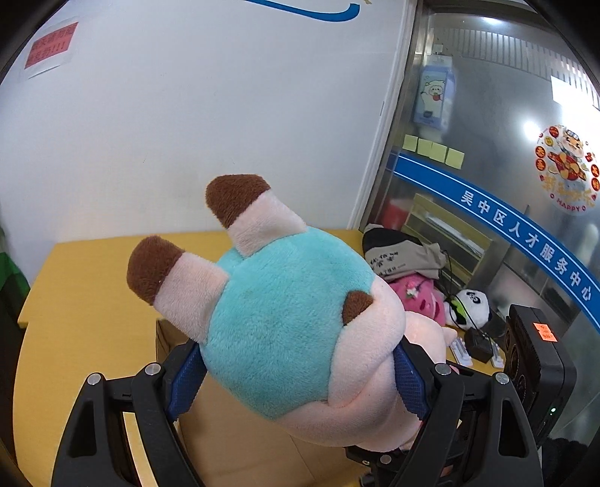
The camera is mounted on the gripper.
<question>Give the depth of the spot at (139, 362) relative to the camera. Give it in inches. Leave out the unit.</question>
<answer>12.9</answer>
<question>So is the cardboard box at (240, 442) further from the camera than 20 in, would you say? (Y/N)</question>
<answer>N</answer>
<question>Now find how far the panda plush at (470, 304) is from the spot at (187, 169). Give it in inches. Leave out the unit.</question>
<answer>40.5</answer>
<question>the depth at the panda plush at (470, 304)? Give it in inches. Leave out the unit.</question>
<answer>23.8</answer>
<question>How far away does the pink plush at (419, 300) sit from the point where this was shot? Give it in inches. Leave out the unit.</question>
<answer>22.1</answer>
